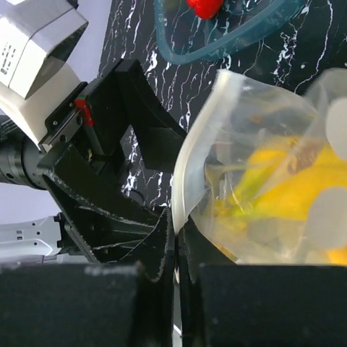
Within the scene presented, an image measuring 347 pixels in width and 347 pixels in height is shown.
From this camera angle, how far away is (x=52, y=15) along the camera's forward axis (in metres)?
0.137

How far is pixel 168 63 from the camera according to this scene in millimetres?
553

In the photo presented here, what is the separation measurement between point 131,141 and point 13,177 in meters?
0.421

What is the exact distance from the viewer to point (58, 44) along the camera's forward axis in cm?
13.7

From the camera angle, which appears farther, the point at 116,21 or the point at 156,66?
the point at 116,21

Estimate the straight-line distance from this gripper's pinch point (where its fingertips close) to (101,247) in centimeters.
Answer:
7.0

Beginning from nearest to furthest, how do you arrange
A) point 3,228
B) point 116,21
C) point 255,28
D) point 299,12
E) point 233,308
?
1. point 233,308
2. point 255,28
3. point 299,12
4. point 3,228
5. point 116,21

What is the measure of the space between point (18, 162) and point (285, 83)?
331 millimetres

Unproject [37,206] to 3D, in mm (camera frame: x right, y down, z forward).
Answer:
(-393, 98, 825)

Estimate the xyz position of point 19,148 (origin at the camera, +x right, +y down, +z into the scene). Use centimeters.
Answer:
(-10.9, -1.8, 20.1)

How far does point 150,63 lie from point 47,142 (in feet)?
1.572

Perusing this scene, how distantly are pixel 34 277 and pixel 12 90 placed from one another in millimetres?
151

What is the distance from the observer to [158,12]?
1.857 feet

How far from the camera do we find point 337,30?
0.330m

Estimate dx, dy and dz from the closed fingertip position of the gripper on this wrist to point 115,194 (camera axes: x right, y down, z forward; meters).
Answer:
(-0.036, -0.009, 0.021)

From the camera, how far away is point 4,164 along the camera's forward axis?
20.7 cm

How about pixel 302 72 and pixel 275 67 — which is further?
pixel 275 67

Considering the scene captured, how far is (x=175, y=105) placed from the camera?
1.738 ft

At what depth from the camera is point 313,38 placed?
1.149 feet

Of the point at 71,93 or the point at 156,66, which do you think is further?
the point at 156,66

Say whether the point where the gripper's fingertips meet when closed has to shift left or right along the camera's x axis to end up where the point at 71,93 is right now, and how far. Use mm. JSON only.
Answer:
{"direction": "left", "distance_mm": 67}

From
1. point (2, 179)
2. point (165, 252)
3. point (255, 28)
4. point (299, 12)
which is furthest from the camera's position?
point (299, 12)

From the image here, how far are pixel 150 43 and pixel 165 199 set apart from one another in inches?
13.05

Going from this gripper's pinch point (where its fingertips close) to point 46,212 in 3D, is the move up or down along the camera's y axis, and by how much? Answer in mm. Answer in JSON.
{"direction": "down", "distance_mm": 96}

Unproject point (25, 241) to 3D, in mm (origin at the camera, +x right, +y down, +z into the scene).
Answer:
(-248, 114, 477)

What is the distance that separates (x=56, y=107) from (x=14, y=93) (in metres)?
0.025

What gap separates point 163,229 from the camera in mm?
110
